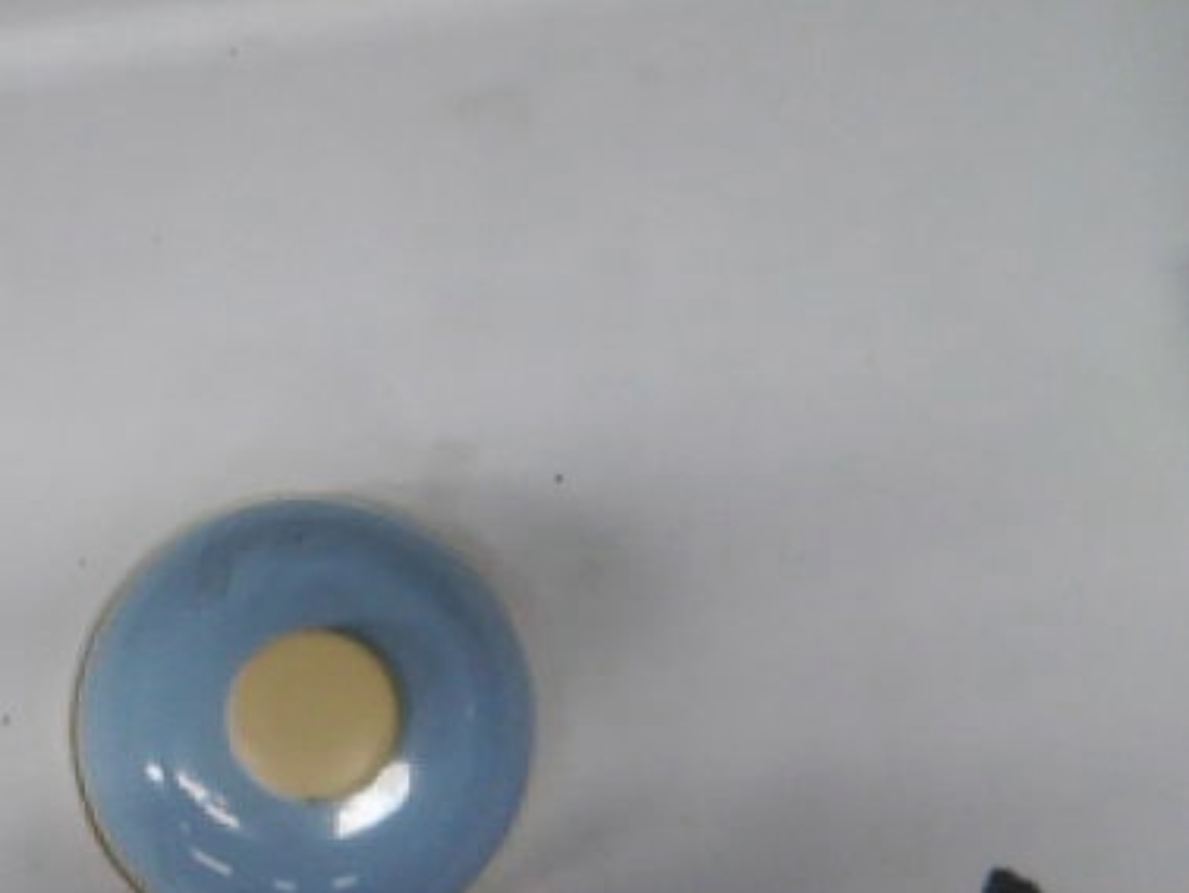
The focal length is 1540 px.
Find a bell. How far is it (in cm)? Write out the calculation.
Position in the image: (306, 727)
Opposite edges: (73, 729), (533, 729)
Apparent size = 533 − 73 = 460 px
Physical size ≈ 6.0 cm
Depth = focal length × physical size ÷ apparent size = 1540 × 6.0 ÷ 460 = 20.1 cm
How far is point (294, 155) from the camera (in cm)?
23.3
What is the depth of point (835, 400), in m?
0.237
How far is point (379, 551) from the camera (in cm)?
19.5
